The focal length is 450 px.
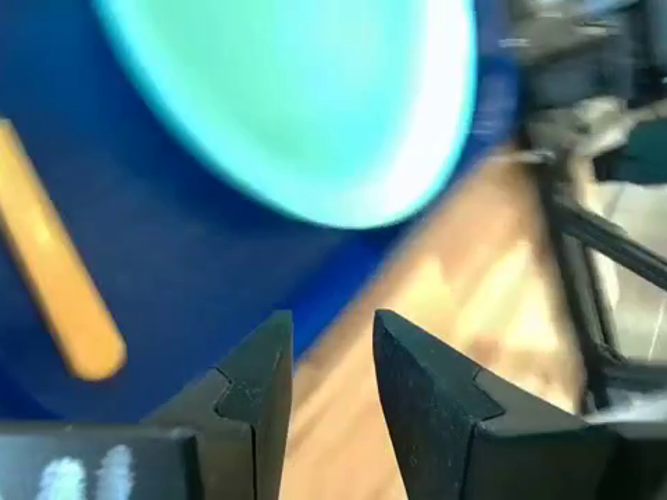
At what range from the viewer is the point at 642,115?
0.410 m

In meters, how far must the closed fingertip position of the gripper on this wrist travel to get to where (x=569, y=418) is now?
0.056

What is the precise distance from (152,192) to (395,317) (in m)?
0.128

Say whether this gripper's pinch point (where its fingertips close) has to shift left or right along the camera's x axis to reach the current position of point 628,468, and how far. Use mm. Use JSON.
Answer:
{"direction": "right", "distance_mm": 23}

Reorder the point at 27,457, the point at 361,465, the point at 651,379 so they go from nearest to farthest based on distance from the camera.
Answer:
the point at 27,457
the point at 361,465
the point at 651,379

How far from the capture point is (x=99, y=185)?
6.64 inches

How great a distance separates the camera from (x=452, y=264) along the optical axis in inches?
14.45

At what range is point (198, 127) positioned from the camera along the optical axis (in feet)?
0.536

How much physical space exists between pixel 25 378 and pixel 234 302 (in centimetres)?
9.0

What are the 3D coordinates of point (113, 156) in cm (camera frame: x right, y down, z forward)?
(-8.8, -3.8, 17.3)

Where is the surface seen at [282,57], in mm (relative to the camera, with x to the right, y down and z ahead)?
(-27, -100, 233)

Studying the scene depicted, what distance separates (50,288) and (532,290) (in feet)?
1.497

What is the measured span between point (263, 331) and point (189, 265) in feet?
0.382

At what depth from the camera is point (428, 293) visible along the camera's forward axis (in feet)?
1.121

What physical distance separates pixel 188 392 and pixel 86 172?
0.442ft

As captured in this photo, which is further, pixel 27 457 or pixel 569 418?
pixel 569 418

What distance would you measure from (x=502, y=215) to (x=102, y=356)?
1.234ft

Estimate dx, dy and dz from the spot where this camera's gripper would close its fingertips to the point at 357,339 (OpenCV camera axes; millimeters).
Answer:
(13, 36, 172)

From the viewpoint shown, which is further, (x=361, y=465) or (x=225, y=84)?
(x=361, y=465)

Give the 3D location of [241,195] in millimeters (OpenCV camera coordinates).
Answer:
(-45, -27, 217)

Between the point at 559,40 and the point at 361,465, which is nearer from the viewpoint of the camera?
the point at 361,465

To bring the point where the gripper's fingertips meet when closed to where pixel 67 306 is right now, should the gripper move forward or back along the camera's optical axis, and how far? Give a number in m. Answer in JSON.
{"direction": "forward", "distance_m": 0.043}

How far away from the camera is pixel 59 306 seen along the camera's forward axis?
0.496 feet

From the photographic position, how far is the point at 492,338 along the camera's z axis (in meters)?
0.417

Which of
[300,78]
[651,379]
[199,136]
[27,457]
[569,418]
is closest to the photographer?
[27,457]

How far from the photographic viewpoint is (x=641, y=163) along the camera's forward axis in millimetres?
1755

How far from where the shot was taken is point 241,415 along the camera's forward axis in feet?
0.191
